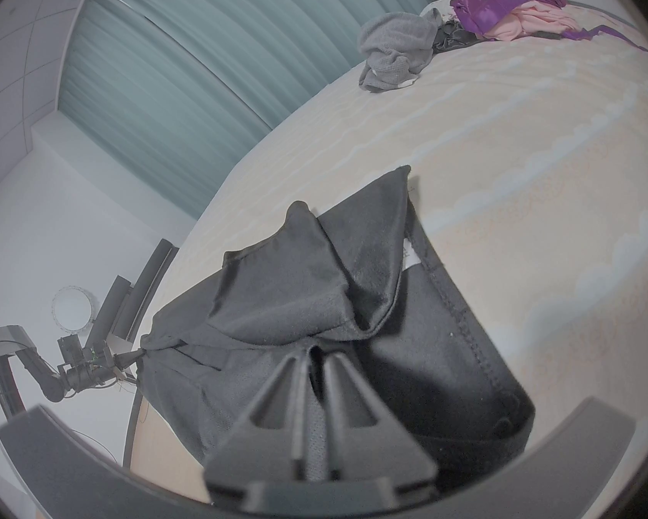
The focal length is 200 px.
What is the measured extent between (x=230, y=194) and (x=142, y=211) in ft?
6.772

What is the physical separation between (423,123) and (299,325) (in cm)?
22.0

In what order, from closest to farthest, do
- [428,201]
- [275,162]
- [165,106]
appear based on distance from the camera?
[428,201]
[275,162]
[165,106]

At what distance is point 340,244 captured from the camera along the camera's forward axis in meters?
0.137

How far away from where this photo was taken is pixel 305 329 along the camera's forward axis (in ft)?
0.357

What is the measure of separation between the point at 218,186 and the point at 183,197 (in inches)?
22.08

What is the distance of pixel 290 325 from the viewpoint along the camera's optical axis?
11.5 cm

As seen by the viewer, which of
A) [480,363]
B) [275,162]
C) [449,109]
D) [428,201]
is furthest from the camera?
[275,162]

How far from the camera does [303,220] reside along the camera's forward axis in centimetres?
17.1

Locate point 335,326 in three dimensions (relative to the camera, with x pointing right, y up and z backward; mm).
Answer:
(6, -34, -100)

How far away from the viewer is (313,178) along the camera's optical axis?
10.10 inches

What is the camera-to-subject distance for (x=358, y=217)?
136 millimetres

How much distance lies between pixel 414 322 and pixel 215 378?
16.1 cm

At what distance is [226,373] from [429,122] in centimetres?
29.8

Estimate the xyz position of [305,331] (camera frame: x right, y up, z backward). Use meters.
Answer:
(-0.010, -0.041, -0.109)

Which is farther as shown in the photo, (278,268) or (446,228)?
(278,268)

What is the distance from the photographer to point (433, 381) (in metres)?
0.073

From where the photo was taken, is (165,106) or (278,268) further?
(165,106)

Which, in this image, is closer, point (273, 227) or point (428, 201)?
point (428, 201)

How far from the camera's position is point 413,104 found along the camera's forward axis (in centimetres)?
19.9

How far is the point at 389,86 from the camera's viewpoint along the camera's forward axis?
0.259 metres

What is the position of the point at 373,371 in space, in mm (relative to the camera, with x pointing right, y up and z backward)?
(24, -53, -87)

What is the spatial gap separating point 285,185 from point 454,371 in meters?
0.318
